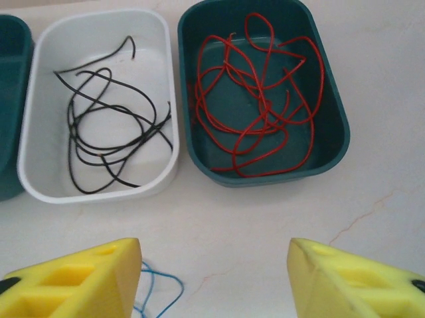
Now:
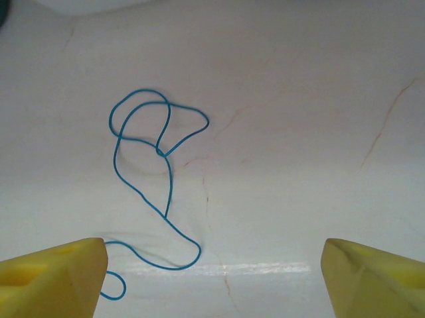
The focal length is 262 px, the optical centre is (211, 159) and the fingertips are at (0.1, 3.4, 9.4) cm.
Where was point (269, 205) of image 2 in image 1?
out of view
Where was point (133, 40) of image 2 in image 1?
[127, 221]
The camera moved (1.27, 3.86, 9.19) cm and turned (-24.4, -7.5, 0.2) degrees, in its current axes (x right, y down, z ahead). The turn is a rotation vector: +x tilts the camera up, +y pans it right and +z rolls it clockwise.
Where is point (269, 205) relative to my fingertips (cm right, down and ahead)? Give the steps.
Match in image 1: out of view, so can't triangulate
Depth ~ 20.9 cm
Right of the camera = (x - centre x) * depth / focal length = (269 - 211) * 20.9 / 262 = 4.6 cm
Down from the camera = (y - centre y) * depth / focal length = (205 - 159) * 20.9 / 262 = 3.7 cm
Offset = (right, down, depth) - fingertips = (4.6, 3.7, 20.9) - (0.1, 3.4, 9.4) = (4.5, 0.3, 11.5) cm
Would closing now pinch that exact spot? no
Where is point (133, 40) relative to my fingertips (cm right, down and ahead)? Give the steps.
Match in image 1: (127, 221)
Lens distortion: small
Corrected for the turn = (127, 221) rotated by (24.4, 7.5, -0.2) degrees = (164, 108)
Disparity in y = 108 - 40 = 68 px
Pixels from centre = 108 - 159 = -51 px
Depth = (focal length * move down - pixels from centre * move ahead) / disparity = (262 * 3.86 - (-51) * 9.19) / 68 = (1011.32 - (-468.69)) / 68 = 1480.01 / 68 = 21.8 cm
Right of the camera = (x - centre x) * depth / focal length = (133 - 211) * 21.8 / 262 = -6.5 cm
Down from the camera = (y - centre y) * depth / focal length = (40 - 159) * 21.8 / 262 = -9.9 cm
Offset = (right, down, depth) - fingertips = (-6.5, -9.9, 21.8) - (0.1, 3.4, 9.4) = (-6.6, -13.3, 12.4) cm
Would closing now pinch that exact spot? no
